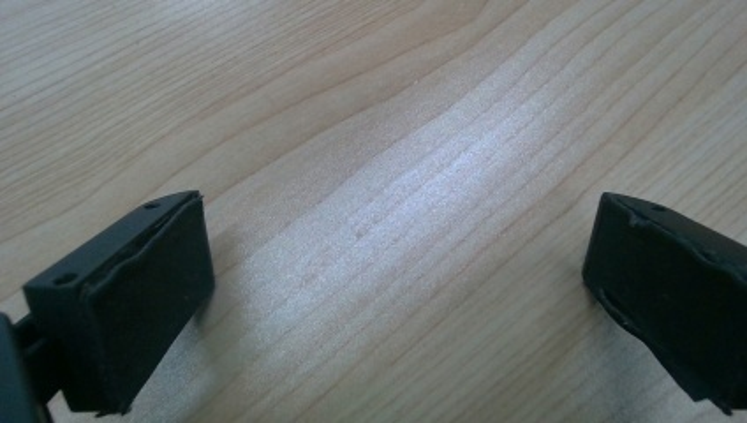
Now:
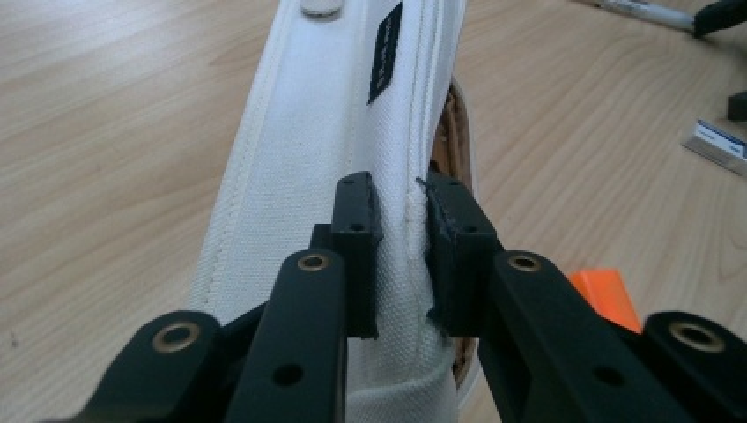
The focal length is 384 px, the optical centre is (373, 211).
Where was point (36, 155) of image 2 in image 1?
out of view
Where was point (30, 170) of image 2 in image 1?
out of view
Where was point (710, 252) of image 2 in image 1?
out of view
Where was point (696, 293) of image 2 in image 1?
out of view
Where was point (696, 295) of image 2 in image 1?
out of view
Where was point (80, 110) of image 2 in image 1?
out of view
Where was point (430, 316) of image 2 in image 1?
out of view
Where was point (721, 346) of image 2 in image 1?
on the gripper
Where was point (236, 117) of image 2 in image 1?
out of view
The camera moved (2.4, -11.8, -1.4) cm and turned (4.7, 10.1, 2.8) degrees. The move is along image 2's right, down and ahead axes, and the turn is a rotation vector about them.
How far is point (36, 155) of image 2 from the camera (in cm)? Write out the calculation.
In image 1: out of view, so can't triangulate
Estimated depth ~ 17.8 cm
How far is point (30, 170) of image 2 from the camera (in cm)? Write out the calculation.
In image 1: out of view, so can't triangulate
Estimated depth ~ 17.4 cm
